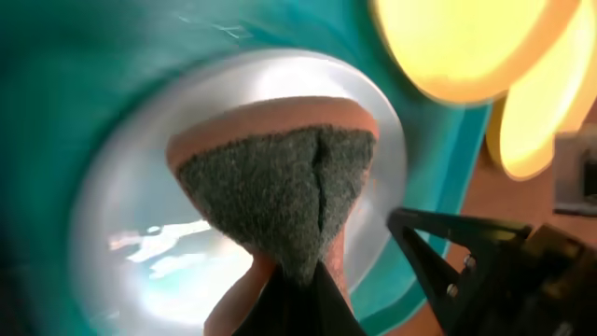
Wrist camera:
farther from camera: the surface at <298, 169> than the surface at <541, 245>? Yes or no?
No
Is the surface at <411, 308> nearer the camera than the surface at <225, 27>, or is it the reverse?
surface at <225, 27>
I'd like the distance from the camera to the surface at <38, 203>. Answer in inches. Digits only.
4.8
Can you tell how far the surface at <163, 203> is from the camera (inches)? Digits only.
5.9
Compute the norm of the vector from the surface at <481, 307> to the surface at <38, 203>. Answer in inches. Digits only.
8.5
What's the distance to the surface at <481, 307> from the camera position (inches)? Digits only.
6.4
